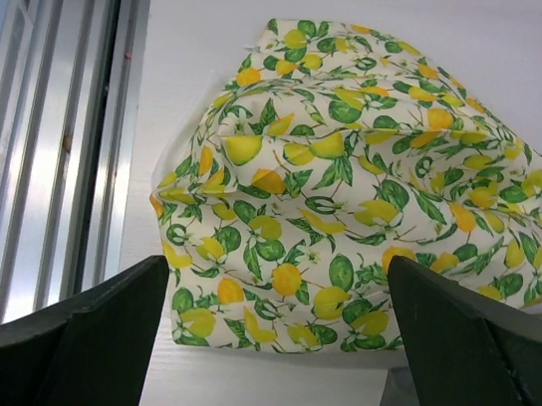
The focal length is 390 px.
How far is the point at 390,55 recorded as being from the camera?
36.3cm

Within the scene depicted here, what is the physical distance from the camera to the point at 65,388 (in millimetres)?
80

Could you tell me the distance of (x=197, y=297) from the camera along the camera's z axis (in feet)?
0.983

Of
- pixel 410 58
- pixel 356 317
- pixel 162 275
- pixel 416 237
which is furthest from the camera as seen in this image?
pixel 410 58

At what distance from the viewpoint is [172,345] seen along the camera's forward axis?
0.309 meters

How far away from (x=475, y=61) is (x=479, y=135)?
175 millimetres

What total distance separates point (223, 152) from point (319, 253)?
0.090 meters

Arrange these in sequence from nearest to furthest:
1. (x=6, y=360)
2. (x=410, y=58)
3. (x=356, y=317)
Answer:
1. (x=6, y=360)
2. (x=356, y=317)
3. (x=410, y=58)

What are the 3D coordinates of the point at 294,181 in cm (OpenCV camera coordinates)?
(1.3, -1.2, 21.9)

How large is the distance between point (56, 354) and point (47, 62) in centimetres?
37.9

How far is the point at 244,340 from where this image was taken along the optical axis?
0.290m

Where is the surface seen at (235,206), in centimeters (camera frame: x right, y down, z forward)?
(-2.4, 0.3, 26.9)

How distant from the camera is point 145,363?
0.417 feet

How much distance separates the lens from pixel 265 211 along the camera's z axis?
0.259 meters

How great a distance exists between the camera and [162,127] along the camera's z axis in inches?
14.29

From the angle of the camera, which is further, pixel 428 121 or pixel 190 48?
pixel 190 48

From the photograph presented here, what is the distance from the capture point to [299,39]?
1.255 feet

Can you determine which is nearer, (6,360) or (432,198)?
(6,360)

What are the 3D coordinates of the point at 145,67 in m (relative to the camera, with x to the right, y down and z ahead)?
(-0.120, -0.130, 0.379)

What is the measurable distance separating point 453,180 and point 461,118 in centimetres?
6.1

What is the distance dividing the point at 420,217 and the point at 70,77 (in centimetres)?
33.6

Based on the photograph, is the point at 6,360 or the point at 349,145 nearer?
the point at 6,360

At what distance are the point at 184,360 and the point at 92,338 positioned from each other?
9.28 inches
